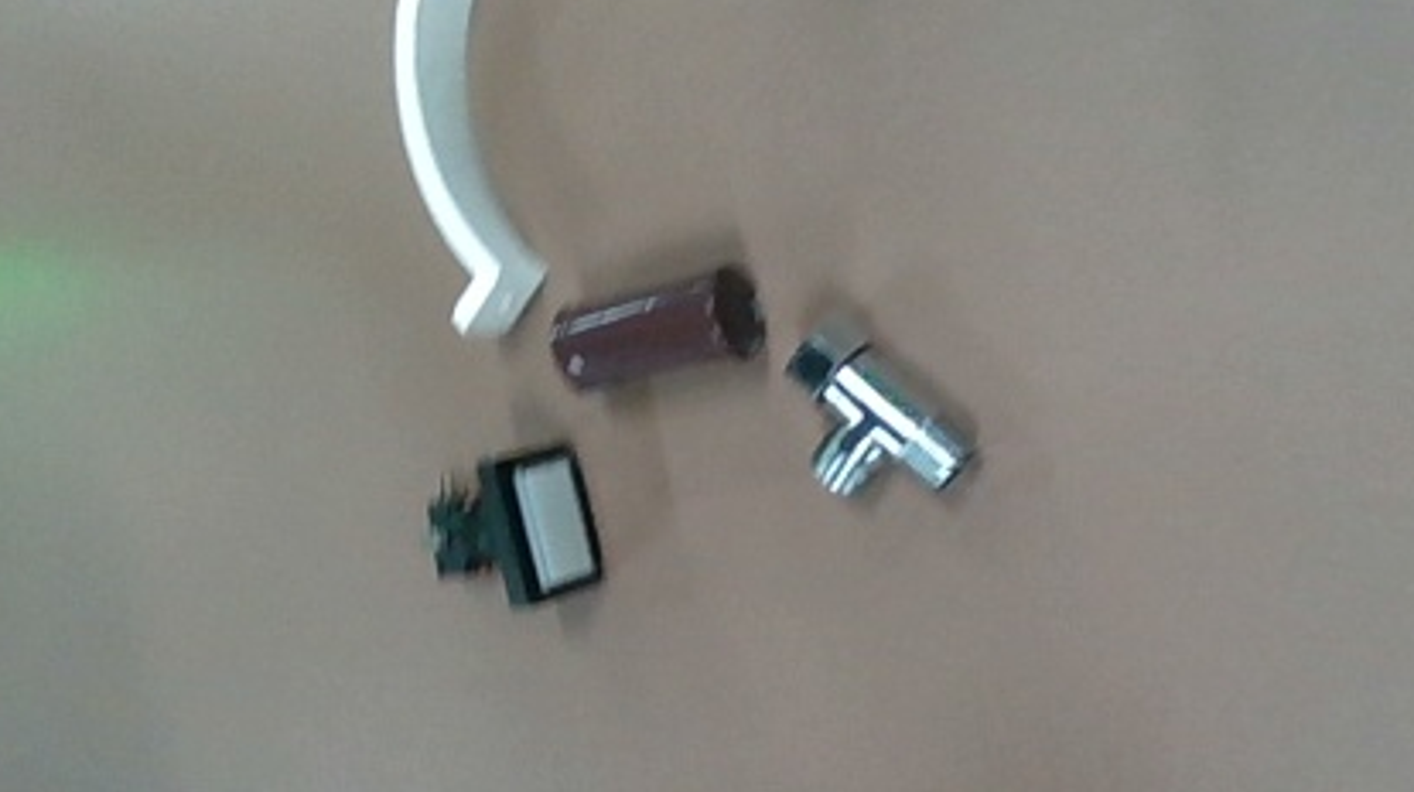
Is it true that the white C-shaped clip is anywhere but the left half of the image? no
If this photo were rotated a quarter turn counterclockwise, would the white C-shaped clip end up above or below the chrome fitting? below
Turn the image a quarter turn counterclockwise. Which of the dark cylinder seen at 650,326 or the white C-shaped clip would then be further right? the dark cylinder
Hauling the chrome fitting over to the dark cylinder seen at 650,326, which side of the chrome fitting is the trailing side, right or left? right
